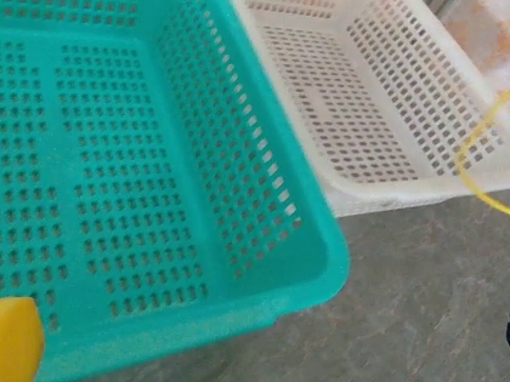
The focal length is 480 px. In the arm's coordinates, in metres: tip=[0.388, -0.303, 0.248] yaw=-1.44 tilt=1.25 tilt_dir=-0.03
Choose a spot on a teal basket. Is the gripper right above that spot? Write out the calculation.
Teal basket: at (95, 159)
Spot straight below the gripper: below the image
Gap right in the image ≈ -0.048 m
Gap up in the image ≈ 0.206 m
Image right, in the arm's axes = (cos(yaw), sin(yaw)) = (cos(-1.44), sin(-1.44)) = (0.130, -0.991)
Image up, in the arm's axes = (-sin(yaw), cos(yaw)) = (0.991, 0.130)
Move = gap right × image right + gap up × image up = -0.048 × (0.130, -0.991) + 0.206 × (0.991, 0.130) = (0.198, 0.074) m
Goal = tip + move = (0.388, -0.303) + (0.198, 0.074) = (0.586, -0.229) m
Length of the move = √(0.198² + 0.074²) = 0.211 m
Lined up (within 0.02 m)? 0.211 ≥ 0.02, so no
